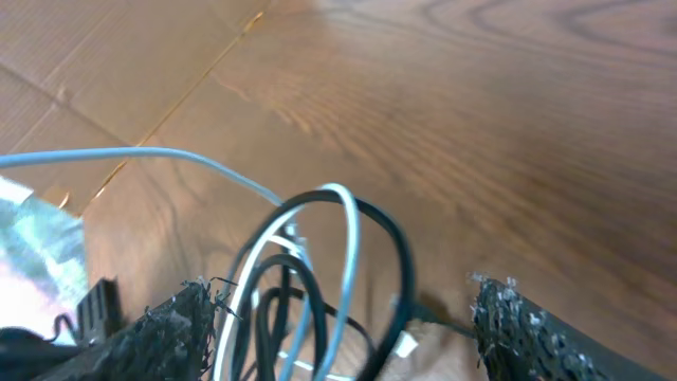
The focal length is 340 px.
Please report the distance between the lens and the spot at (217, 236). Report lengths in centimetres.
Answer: ~47.9 centimetres
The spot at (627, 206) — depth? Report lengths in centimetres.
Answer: ~23.9 centimetres
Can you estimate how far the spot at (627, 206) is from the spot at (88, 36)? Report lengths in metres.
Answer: ~0.905 metres
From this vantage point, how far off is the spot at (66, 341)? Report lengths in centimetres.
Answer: ~51.2 centimetres
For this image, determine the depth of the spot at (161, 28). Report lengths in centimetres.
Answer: ~75.9 centimetres
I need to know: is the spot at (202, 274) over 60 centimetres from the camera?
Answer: no
